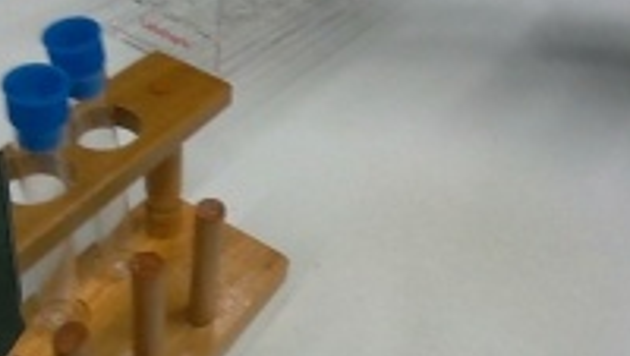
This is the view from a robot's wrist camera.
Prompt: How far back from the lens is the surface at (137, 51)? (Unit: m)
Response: Somewhere near 0.397 metres.

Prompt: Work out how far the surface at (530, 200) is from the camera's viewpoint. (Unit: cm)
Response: Somewhere near 34.8 centimetres.

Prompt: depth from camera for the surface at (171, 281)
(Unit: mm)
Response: It's 260 millimetres away.

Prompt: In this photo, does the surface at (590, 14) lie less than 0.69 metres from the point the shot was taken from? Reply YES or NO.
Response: YES.

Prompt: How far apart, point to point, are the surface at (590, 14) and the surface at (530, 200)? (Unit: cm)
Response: Roughly 23.2 centimetres.

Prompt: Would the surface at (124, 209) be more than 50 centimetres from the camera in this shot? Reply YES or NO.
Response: NO.

